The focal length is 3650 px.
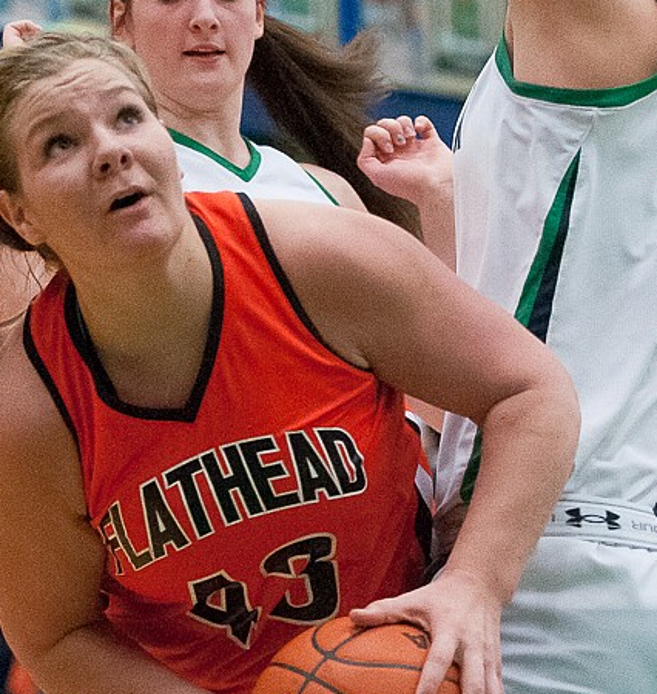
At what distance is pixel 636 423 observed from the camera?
4.86m

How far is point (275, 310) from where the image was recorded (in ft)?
16.0

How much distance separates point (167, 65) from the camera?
640 centimetres

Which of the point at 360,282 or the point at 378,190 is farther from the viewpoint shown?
the point at 378,190

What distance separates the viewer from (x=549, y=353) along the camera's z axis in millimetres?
4777

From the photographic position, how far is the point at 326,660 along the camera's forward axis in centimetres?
446

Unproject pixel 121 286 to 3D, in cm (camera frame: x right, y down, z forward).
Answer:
(-27, -8, 481)

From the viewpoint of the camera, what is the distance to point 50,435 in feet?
16.0

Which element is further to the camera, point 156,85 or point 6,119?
point 156,85

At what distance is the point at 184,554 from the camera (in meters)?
4.90

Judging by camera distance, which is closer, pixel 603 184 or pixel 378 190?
pixel 603 184

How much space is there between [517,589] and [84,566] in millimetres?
669

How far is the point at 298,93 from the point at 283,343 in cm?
213

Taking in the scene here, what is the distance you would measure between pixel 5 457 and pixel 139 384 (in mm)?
208

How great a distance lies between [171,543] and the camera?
16.0ft

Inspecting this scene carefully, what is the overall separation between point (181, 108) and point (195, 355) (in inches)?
65.5

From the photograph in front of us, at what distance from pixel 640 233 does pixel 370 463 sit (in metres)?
0.48

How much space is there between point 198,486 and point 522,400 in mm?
465

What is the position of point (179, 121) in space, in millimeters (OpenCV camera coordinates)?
(-263, -399, 6466)

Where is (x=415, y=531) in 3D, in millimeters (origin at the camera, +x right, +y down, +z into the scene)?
(123, 260, 5151)

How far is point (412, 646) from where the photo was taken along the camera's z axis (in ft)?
14.6
